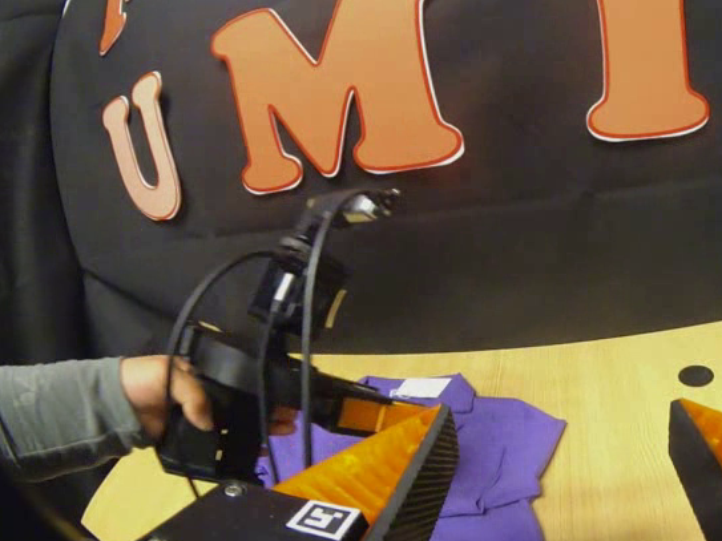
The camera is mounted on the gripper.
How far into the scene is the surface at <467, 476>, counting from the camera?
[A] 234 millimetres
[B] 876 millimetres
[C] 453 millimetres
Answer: [C]
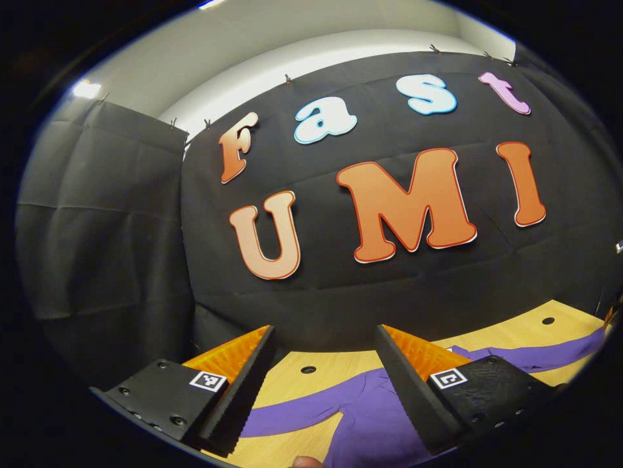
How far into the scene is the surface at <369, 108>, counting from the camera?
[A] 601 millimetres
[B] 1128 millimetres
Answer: [A]
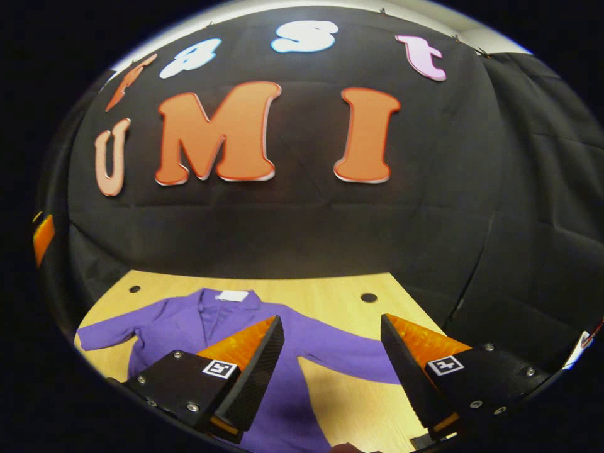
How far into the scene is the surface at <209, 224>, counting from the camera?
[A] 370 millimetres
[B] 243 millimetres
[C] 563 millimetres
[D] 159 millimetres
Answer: [C]
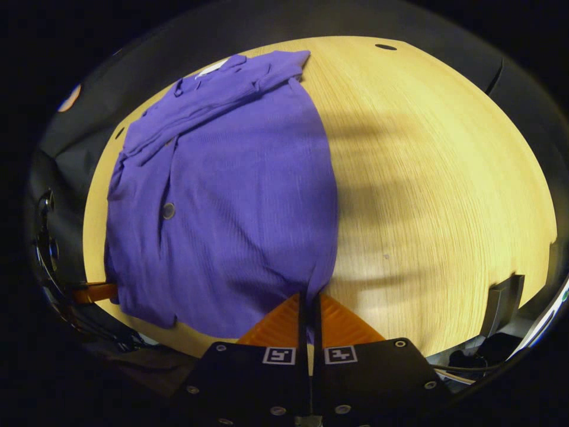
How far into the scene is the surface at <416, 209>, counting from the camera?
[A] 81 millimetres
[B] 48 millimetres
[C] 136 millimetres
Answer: [C]
